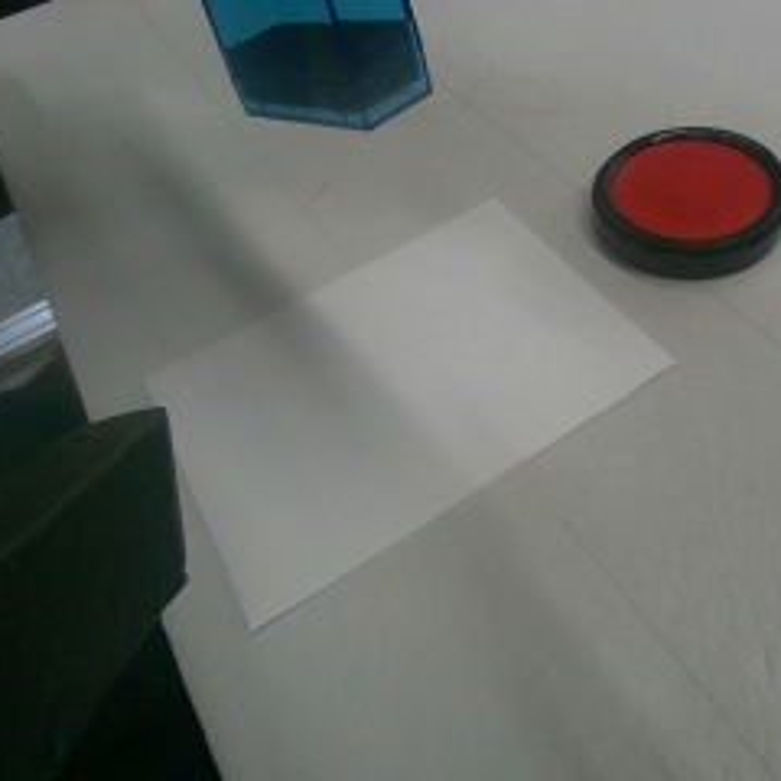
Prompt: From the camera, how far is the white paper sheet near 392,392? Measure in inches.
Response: 9.1 in.

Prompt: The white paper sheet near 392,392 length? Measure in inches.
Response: 5.8 in.

